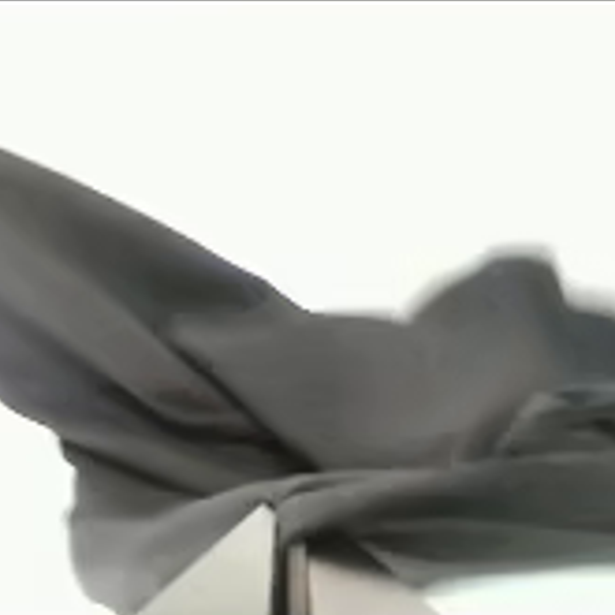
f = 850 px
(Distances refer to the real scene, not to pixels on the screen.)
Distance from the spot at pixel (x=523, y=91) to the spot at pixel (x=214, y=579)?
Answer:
approx. 31.0 centimetres
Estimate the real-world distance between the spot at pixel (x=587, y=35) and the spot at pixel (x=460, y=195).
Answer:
approx. 8.5 centimetres
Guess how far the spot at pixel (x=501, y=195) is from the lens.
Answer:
approx. 39.8 centimetres
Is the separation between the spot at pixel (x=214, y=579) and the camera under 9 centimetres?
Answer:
no
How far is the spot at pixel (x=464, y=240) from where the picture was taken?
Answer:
approx. 40.9 centimetres
